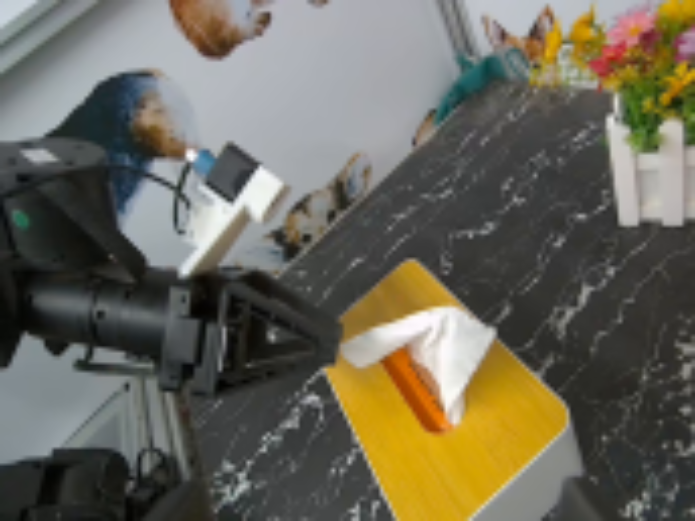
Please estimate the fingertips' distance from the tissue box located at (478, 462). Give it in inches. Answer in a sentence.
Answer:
I estimate 7.8 inches.
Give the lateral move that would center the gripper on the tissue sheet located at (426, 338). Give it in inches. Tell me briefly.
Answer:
Estimate: 1.1 inches to the right.
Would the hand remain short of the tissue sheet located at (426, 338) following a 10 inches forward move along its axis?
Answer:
no
